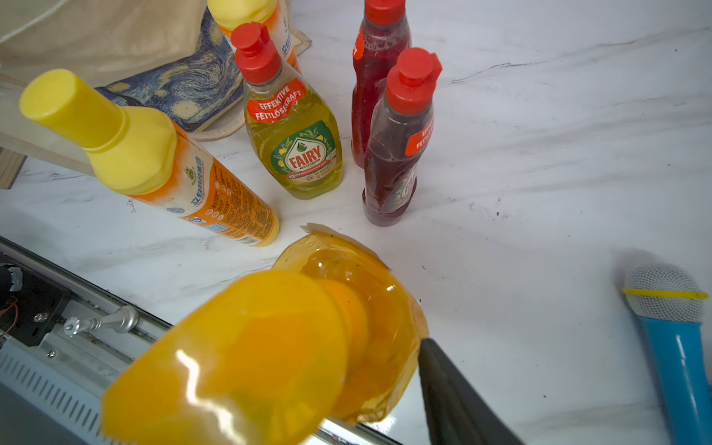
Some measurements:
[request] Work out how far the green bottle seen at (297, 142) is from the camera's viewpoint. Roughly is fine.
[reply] 24 cm.
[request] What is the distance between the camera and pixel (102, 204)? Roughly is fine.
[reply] 38 cm.
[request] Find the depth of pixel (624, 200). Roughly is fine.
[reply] 30 cm.
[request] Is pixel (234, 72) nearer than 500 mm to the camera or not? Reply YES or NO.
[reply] YES.
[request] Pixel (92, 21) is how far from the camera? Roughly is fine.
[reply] 16 cm.
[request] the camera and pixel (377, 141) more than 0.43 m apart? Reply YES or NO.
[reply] NO.
